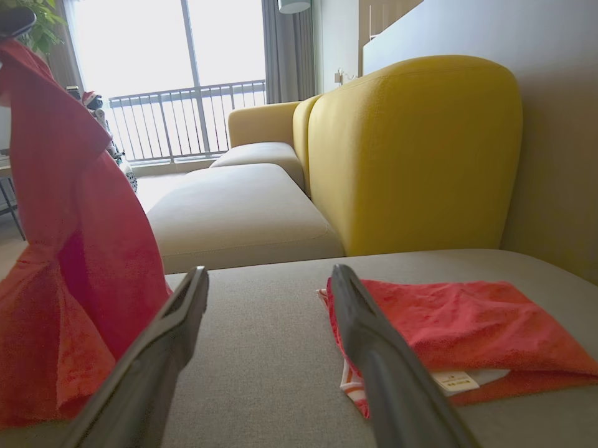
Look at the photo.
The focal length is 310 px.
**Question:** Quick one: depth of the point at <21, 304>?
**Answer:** Approximately 19.2 centimeters.

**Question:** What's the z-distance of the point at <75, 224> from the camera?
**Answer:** I'd say 20.4 centimeters.

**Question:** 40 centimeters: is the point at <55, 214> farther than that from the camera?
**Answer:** no

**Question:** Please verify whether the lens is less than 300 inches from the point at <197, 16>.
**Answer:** yes

